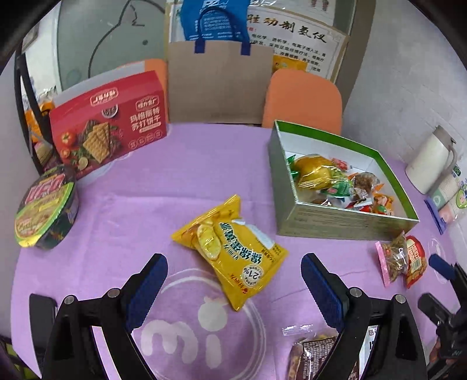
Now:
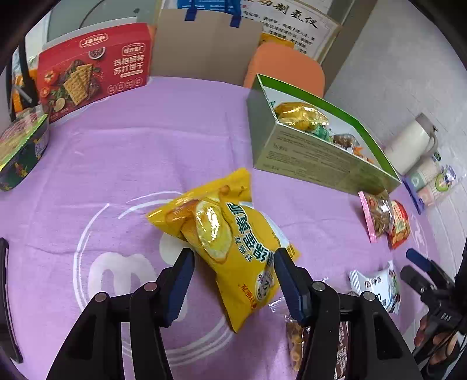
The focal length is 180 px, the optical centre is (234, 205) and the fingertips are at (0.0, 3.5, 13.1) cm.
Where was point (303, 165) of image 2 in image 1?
[322, 228]
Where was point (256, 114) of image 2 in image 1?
[277, 176]
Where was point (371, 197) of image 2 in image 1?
[388, 246]
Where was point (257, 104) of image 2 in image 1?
[277, 163]
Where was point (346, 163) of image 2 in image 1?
[364, 221]
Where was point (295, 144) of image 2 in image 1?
[314, 216]
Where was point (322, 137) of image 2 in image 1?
[342, 192]
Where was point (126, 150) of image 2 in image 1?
[158, 224]
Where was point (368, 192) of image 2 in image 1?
[386, 239]
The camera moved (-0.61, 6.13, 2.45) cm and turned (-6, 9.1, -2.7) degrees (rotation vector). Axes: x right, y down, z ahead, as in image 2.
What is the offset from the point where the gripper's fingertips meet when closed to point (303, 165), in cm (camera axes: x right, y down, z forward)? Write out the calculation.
Match in image 1: (322, 228)
Lens distortion: too large to triangulate
Estimated depth ≈ 20.7 cm
Right of the camera ≈ 8.4 cm
Down from the camera ≈ -4.9 cm
From the fingertips = (right, down, depth) - fingertips = (8.4, -4.9, 20.7) - (0.0, 3.5, 13.1) = (8.4, -8.4, 7.6) cm
Would closing now pinch that exact spot? no
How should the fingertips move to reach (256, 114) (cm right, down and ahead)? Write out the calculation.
Match in image 1: (277, 176)
Lens distortion: too large to triangulate
Estimated depth ≈ 23.8 cm
Right of the camera ≈ 3.2 cm
Down from the camera ≈ -13.2 cm
From the fingertips = (right, down, depth) - fingertips = (3.2, -13.2, 23.8) - (0.0, 3.5, 13.1) = (3.2, -16.7, 10.7) cm
Would closing now pinch that exact spot? no
